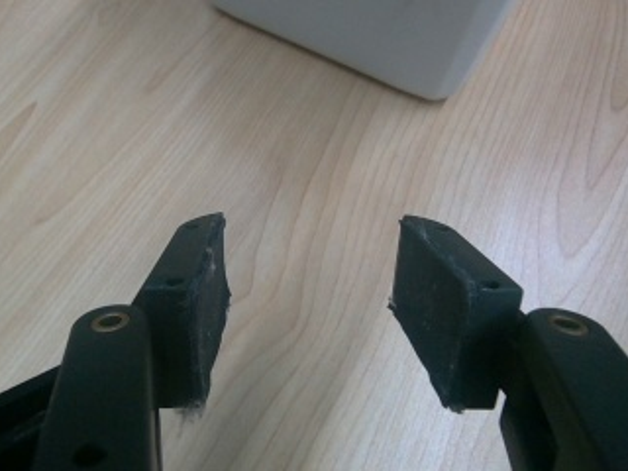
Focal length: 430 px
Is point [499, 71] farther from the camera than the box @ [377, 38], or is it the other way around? point [499, 71]
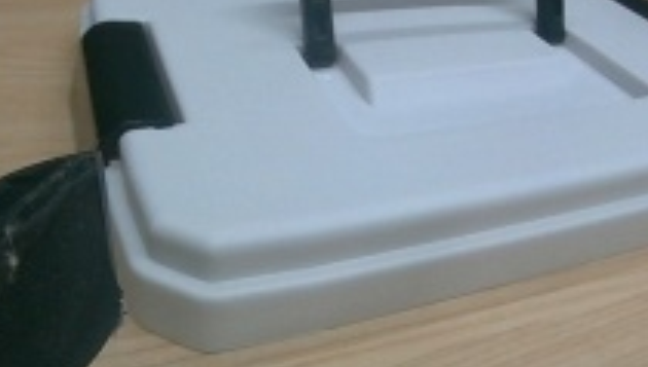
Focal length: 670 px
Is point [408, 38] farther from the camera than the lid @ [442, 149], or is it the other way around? point [408, 38]
